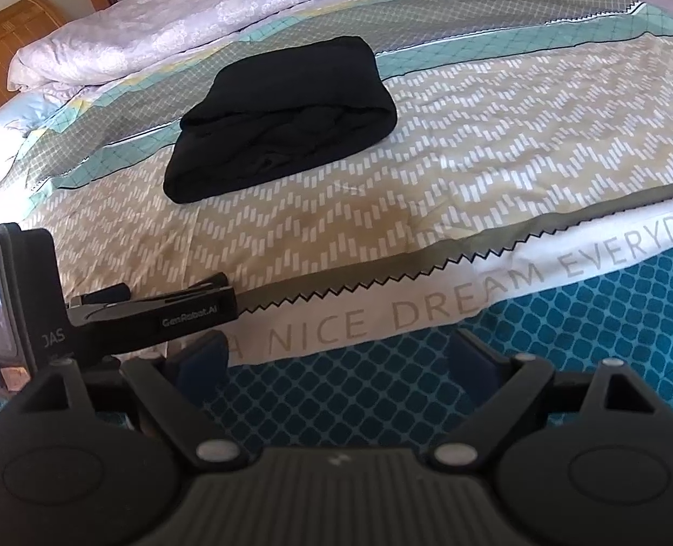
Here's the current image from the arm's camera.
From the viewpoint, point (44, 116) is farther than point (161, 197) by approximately 42.7 centimetres.
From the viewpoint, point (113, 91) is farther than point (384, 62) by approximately 25.8 centimetres.
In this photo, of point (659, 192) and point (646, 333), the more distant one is point (659, 192).
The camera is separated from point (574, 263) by 20.5 centimetres.
